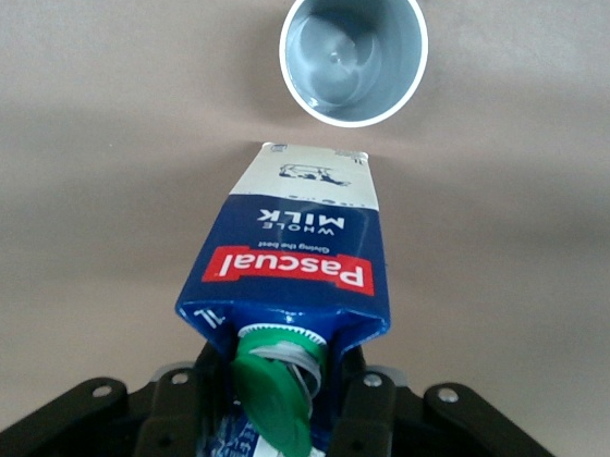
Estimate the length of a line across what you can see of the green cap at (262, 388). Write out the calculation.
Physical span ~ 2.3 cm
Opposite edges: (234, 384), (306, 396)
Apparent span = sqrt((306 - 234)**2 + (396 - 384)**2) = 73 px
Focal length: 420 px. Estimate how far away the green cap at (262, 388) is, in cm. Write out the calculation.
Distance = focal length * physical span / apparent span = 420 * 2.3 / 73 = 13.2 cm
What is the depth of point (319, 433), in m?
0.134
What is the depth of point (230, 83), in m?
0.321
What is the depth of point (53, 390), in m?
0.387
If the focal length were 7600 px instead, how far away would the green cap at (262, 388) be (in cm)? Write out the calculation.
Distance = focal length * physical span / apparent span = 7600 * 2.3 / 73 = 239.5 cm
